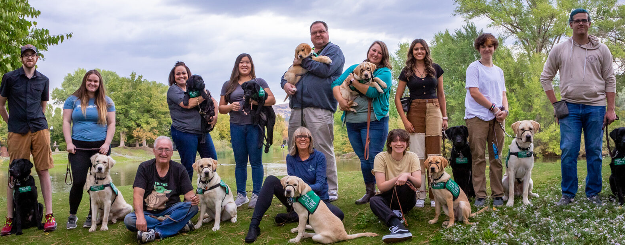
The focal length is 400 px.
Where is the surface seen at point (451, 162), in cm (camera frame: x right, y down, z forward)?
(166, 48, 478)

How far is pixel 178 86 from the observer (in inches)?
206

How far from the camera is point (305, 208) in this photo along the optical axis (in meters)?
3.82

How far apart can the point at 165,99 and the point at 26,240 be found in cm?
3236

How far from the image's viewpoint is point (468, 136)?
4.76m

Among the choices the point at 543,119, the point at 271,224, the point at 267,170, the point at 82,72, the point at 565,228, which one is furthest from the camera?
the point at 82,72

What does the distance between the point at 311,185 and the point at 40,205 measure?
3.44 metres

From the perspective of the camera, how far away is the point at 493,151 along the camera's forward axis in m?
4.61

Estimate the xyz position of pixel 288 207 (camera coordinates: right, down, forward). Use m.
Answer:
(-0.25, 0.91, 4.32)

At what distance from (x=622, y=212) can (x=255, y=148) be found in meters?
3.98

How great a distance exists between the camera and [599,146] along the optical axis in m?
4.47

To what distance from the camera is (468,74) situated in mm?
4645

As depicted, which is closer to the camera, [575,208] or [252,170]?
[575,208]

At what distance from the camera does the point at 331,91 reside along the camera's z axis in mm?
5134

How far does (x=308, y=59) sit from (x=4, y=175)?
19.2 metres

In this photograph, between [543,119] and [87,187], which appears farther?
[543,119]

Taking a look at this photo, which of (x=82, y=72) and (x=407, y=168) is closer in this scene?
(x=407, y=168)

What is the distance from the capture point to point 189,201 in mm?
4384

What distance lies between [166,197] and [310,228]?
160 cm

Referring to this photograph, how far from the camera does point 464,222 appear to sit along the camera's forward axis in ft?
13.1

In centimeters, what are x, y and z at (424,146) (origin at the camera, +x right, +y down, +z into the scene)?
(134, 29, 479)

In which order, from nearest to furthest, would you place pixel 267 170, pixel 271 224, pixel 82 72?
pixel 271 224 < pixel 267 170 < pixel 82 72

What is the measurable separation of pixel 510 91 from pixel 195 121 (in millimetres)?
23465
